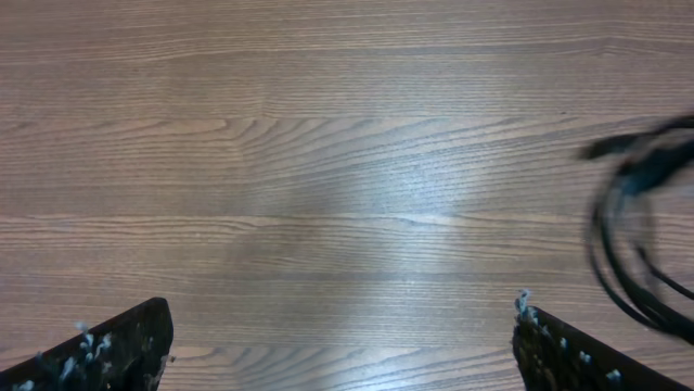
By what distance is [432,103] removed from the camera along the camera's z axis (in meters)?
0.446

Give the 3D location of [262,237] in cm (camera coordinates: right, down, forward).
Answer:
(-10.7, 5.2, 44.0)

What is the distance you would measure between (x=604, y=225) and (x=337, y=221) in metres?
0.330

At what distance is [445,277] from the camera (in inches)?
17.05

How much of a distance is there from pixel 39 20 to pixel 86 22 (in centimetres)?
6.2

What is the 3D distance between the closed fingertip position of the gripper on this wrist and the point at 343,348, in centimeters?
36.9

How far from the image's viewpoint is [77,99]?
45.6 cm

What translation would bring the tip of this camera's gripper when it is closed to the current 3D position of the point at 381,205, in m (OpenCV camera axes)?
(0.042, -0.021, 0.344)

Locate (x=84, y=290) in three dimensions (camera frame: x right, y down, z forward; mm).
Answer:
(-335, 120, 442)

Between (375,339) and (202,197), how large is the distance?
0.280 m

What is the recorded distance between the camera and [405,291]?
43.3 cm

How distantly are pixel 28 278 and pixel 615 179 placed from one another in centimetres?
75.0

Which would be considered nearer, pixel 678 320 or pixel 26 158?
pixel 678 320

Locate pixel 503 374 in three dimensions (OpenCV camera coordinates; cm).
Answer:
(18.9, 21.7, 42.6)

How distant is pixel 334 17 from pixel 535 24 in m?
0.258

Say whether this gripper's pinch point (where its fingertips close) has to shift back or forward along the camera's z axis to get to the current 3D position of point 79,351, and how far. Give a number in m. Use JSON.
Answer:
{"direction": "back", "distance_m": 0.031}

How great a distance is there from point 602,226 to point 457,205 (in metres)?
0.181

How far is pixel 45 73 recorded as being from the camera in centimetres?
45.9

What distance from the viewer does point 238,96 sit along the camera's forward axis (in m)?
0.452

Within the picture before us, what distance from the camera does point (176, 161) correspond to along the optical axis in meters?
0.448

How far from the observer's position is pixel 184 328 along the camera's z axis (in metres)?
0.437

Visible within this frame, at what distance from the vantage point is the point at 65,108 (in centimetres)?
45.6

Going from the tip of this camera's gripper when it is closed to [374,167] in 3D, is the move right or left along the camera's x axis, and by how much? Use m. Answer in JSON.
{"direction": "right", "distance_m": 0.034}
